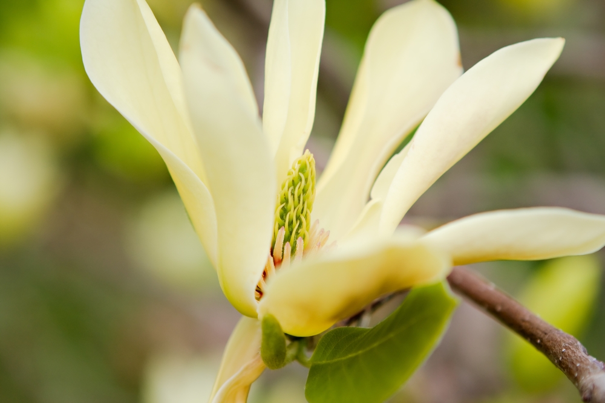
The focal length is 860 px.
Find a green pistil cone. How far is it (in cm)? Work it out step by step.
Position in the image: (296, 200)
Edges: (291, 255), (307, 150)
Span in the image = √((307 − 291)² + (255 − 150)²) = 106 px
True span ≈ 2.6 cm
Distance = focal length × true span ÷ span in the image = 860 × 2.6 ÷ 106 = 21.1 cm
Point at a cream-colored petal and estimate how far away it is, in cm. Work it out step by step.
Position in the image: (229, 157)
Edges: (198, 8), (256, 312)
Span in the image = √((256 − 198)² + (312 − 8)²) = 309 px
True span ≈ 6.0 cm
Distance = focal length × true span ÷ span in the image = 860 × 6.0 ÷ 309 = 16.7 cm
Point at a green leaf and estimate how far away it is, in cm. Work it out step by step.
Position in the image: (273, 343)
Edges: (270, 315), (276, 368)
Span in the image = √((276 − 270)² + (368 − 315)²) = 53 px
True span ≈ 1.1 cm
Distance = focal length × true span ÷ span in the image = 860 × 1.1 ÷ 53 = 17.8 cm
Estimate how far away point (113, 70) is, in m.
0.192
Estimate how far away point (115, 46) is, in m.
0.194
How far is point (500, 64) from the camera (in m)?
0.185
